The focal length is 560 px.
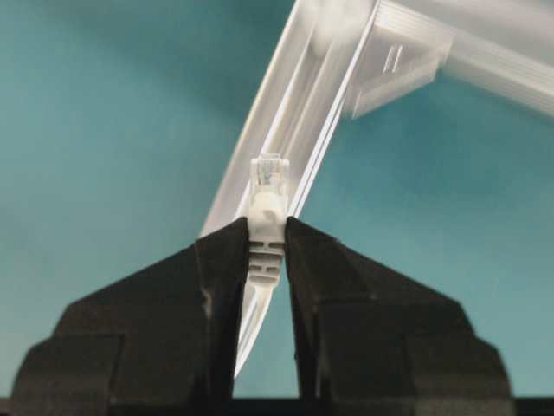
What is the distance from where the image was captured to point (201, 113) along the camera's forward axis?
244 mm

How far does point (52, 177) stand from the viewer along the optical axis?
0.833 ft

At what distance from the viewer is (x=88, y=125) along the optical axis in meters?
0.252

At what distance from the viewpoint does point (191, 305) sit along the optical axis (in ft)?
0.269

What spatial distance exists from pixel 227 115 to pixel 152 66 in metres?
0.041

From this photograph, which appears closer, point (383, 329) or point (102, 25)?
point (383, 329)

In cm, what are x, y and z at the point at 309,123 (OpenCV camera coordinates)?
(1.4, -3.7, 22.5)

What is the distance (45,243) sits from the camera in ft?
0.834

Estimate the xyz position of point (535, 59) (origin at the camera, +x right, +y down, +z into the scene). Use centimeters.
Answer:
(10.0, -6.0, 21.4)

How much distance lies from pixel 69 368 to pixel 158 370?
0.011m

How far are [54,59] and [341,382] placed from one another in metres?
0.233

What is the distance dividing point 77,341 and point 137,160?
18.2cm

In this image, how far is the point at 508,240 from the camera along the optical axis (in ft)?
0.742

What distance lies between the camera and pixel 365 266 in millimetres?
102

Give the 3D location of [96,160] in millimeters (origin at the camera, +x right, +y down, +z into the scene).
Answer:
(-79, -25, 251)

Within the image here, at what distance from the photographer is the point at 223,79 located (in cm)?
24.3

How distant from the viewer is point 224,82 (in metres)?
0.243

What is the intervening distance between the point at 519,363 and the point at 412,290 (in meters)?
0.162

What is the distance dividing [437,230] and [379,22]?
85 mm

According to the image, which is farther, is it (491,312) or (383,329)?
(491,312)
